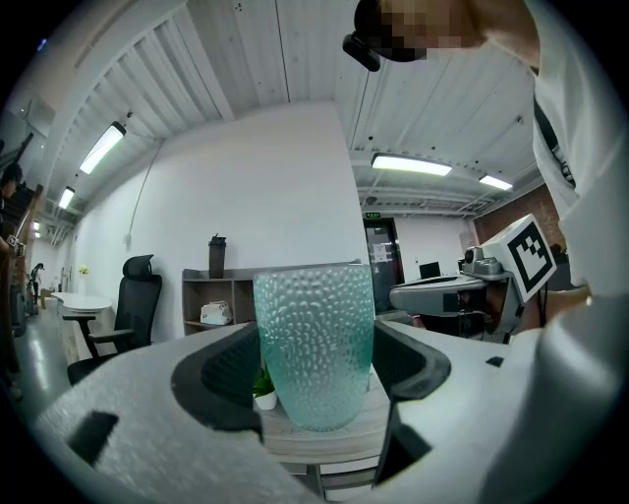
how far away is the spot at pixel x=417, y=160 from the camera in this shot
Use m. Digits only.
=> 1.345
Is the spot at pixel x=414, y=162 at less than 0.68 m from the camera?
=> No
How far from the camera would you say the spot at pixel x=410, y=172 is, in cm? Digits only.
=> 208.3
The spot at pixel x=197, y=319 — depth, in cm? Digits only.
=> 60.8
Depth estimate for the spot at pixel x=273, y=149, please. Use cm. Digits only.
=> 89.9
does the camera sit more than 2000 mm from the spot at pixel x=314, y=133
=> No
